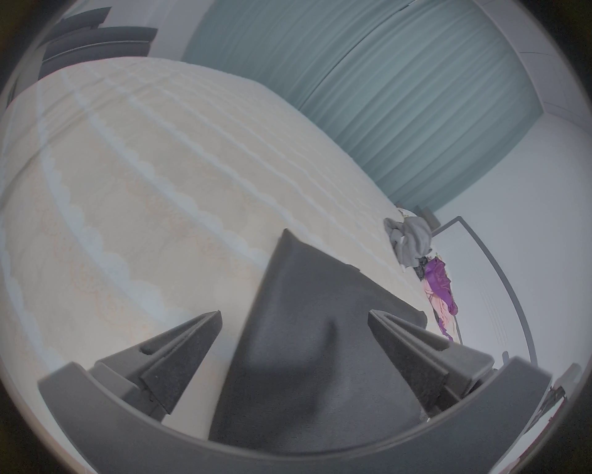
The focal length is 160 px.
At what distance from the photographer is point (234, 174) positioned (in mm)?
179

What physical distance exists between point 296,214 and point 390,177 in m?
1.56

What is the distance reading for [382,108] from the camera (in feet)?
3.28

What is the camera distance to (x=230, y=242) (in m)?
0.13

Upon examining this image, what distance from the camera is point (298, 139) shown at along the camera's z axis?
1.435 feet

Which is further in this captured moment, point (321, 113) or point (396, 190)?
point (396, 190)

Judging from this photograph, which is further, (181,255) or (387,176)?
(387,176)

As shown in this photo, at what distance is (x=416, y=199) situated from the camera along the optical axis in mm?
1417

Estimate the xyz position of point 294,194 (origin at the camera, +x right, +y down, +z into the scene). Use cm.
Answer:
(-0.1, -6.4, 23.9)

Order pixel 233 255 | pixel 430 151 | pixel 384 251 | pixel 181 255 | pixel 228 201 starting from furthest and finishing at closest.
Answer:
1. pixel 430 151
2. pixel 384 251
3. pixel 228 201
4. pixel 233 255
5. pixel 181 255

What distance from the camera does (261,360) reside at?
0.09m

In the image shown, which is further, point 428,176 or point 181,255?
point 428,176

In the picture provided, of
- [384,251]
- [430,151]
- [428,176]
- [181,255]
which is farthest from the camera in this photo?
[428,176]

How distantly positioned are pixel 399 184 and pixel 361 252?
1518 millimetres

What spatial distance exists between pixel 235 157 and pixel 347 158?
0.86m

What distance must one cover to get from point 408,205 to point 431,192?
28.5 cm

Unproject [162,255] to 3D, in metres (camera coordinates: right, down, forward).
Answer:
(-0.091, 0.013, 0.090)

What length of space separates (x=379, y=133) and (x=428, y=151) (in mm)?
498

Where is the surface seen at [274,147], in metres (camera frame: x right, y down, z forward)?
(-0.042, -0.178, 0.292)

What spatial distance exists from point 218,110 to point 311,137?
0.43 m

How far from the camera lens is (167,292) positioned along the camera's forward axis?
0.08 m

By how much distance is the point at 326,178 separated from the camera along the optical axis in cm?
37.6

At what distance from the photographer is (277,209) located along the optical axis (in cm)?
19.4
